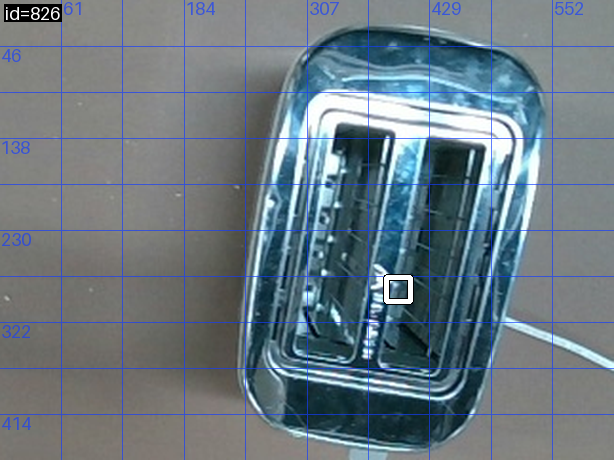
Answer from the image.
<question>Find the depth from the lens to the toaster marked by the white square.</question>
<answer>approx. 43.5cm</answer>
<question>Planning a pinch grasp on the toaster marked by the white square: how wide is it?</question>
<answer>approx. 15.7cm</answer>
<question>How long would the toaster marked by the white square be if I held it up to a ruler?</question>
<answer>approx. 24.5cm</answer>
